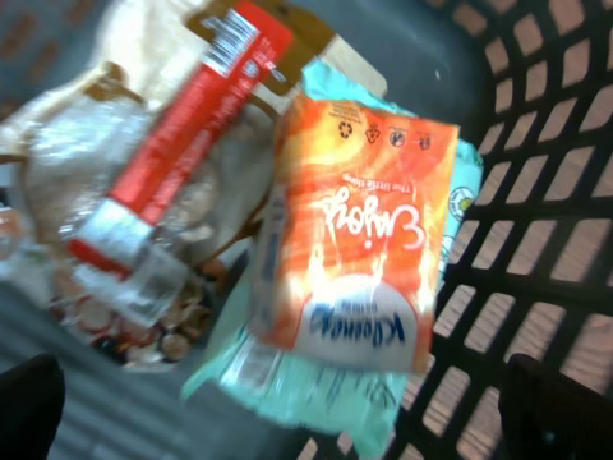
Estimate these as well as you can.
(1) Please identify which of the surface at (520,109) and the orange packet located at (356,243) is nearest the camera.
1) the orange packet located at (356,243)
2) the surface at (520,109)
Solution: 1
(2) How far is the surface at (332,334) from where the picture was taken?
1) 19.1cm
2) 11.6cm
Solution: 2
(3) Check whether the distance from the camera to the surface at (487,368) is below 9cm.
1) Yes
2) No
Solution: 2
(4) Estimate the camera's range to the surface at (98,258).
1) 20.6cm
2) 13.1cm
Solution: 1
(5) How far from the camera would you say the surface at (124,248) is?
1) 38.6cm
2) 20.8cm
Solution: 2
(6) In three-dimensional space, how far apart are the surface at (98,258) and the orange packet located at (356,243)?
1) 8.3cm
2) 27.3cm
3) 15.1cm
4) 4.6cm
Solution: 3
